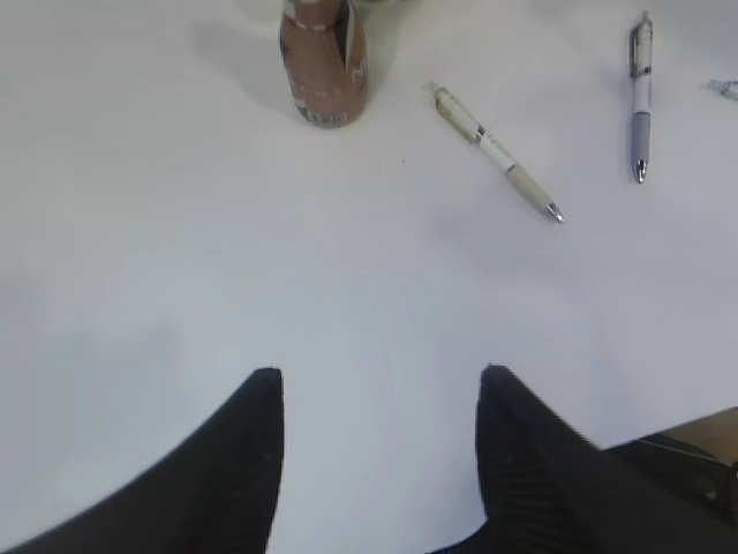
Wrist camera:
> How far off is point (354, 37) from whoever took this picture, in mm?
360 mm
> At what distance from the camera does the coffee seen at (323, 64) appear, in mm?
362 mm
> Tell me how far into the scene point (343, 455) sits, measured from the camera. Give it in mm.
375 mm
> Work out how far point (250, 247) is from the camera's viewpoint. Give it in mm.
415 mm
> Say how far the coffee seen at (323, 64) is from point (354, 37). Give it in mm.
25 mm
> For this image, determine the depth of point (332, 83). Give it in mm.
380 mm
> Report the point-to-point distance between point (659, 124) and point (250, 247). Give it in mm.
319 mm
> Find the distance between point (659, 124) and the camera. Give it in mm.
432 mm
